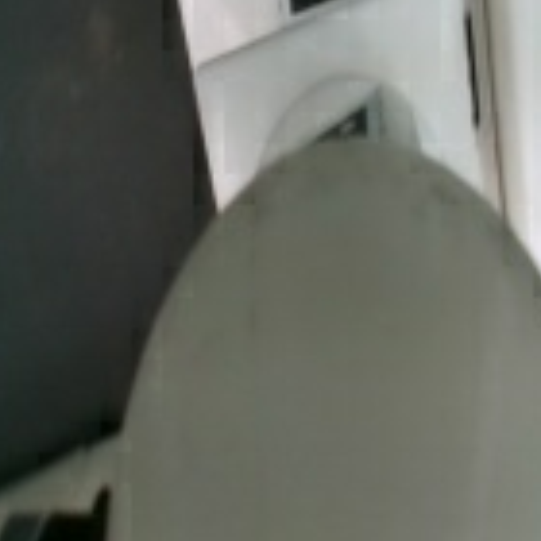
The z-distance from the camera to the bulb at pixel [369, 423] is 6.7 cm.
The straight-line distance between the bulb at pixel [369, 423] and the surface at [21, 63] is 16.6 cm.
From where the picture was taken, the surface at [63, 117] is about 20.2 cm away.
